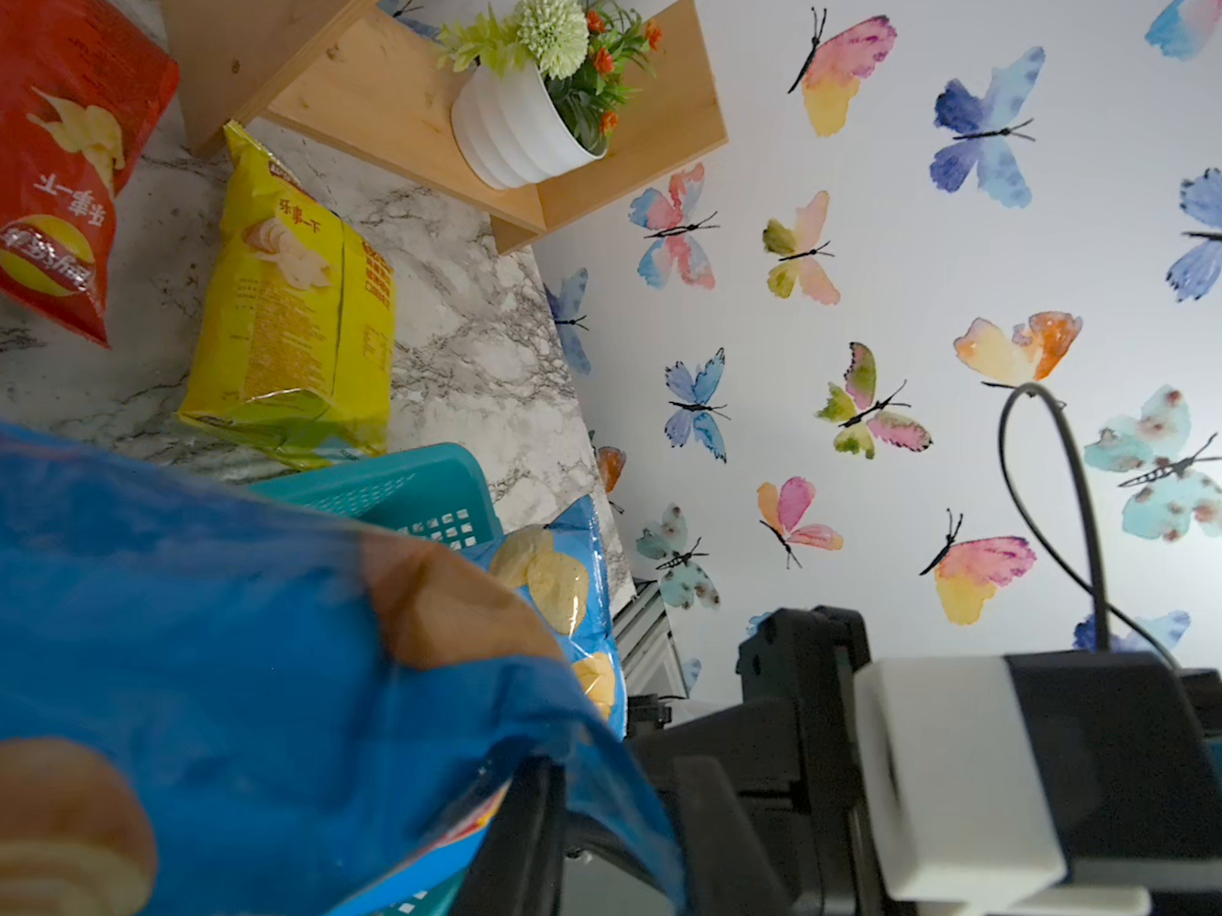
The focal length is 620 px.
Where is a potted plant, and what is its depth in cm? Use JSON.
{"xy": [543, 94], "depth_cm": 54.2}
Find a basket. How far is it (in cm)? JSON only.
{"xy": [420, 492], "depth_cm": 46.2}
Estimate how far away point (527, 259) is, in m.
0.816
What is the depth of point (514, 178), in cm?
62.5
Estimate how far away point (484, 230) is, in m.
0.743
